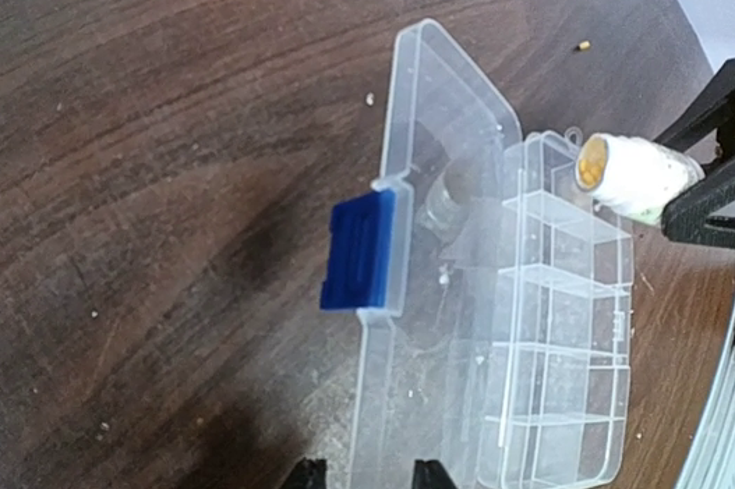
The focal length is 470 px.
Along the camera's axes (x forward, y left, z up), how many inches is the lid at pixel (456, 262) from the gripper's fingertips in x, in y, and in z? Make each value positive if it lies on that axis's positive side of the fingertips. [1.4, -0.9, 1.8]
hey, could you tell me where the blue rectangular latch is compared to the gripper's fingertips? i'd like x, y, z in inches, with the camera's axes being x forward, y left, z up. [0.0, 0.1, 1.7]
